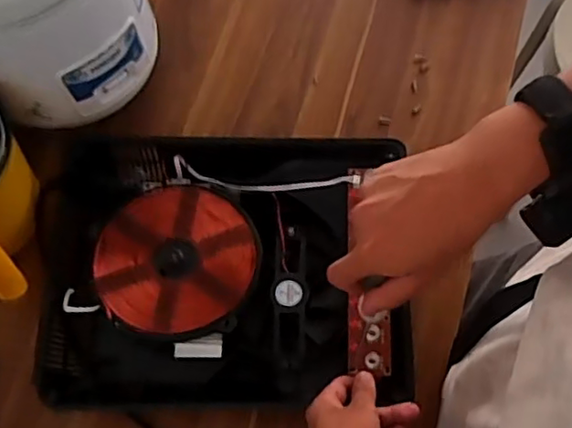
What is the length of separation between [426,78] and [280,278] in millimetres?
311

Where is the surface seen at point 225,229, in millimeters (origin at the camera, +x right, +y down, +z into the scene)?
(-57, 18, 614)

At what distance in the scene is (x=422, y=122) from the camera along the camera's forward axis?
2.290 feet

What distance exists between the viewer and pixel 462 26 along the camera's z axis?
75.9 cm

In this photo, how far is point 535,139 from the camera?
0.344 meters

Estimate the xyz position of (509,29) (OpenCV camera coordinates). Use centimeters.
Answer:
(27.8, -22.4, 76.2)

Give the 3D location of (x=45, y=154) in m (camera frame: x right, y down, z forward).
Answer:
(-0.262, -0.061, 0.721)

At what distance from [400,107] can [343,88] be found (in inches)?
2.80

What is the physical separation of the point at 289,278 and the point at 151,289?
0.131 metres

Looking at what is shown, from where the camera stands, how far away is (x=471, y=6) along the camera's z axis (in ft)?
2.518

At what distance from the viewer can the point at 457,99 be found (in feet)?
2.331

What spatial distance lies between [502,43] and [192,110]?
0.382m

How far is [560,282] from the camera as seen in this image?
0.353m

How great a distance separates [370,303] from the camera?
41.3 centimetres

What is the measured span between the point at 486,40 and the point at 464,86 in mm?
81

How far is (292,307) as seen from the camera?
22.89 inches

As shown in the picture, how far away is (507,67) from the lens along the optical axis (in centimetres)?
73.4
